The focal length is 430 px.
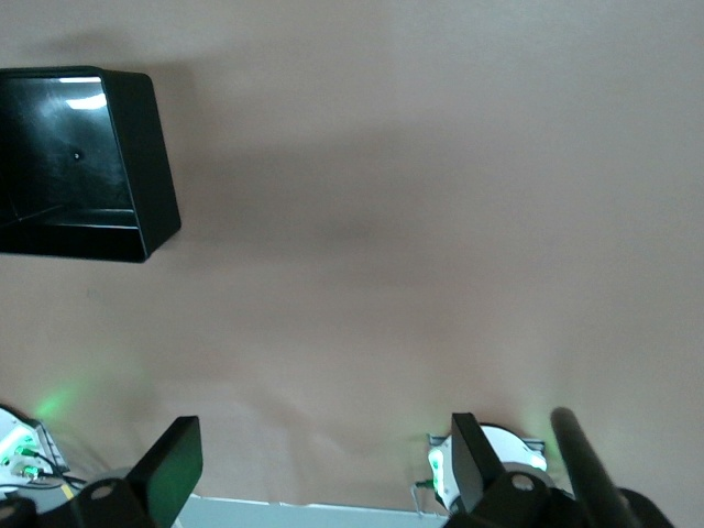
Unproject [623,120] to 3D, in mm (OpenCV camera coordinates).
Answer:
(302, -164, 475)

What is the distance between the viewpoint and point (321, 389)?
2.432ft

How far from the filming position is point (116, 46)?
0.552 m

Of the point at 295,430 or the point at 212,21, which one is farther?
the point at 295,430

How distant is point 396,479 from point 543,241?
529 mm

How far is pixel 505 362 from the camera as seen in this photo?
2.106 ft

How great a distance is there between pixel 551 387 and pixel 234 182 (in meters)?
0.562

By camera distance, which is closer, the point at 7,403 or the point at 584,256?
the point at 584,256

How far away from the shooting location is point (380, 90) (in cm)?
51.3

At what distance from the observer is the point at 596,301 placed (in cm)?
57.2

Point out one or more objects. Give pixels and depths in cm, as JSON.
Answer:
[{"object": "box", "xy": [67, 166], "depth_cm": 63.4}]

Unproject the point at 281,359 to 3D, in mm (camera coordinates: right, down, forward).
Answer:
(-126, 160, 730)

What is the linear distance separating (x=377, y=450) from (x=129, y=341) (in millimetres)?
502

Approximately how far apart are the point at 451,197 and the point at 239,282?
352mm

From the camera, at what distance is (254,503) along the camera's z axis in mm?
927

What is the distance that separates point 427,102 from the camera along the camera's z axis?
0.509m

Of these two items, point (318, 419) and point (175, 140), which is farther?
point (318, 419)

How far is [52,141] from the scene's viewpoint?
620 mm
